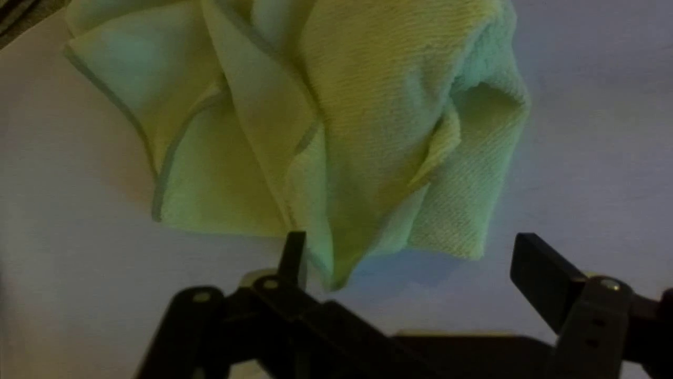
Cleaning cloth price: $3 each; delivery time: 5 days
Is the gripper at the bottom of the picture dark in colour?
Yes, it's black.
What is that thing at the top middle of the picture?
It's a yellow-green cloth, like a towel.
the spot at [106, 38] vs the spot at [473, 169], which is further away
spot at [106, 38]
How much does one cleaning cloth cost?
$3 each
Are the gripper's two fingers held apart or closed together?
The two fingers are held apart, so the gripper is open.
